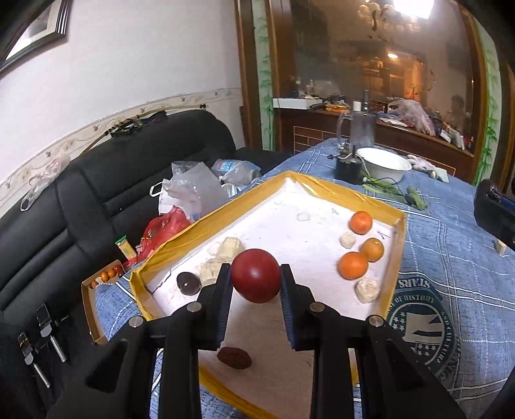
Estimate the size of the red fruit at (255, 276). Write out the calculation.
True size ≈ 3.1 cm
Edges: (255, 248), (255, 302)
Size in pixels = 302 − 248 = 54 px
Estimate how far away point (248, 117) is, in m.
1.25
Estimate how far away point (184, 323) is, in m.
0.07
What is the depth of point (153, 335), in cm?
6.3
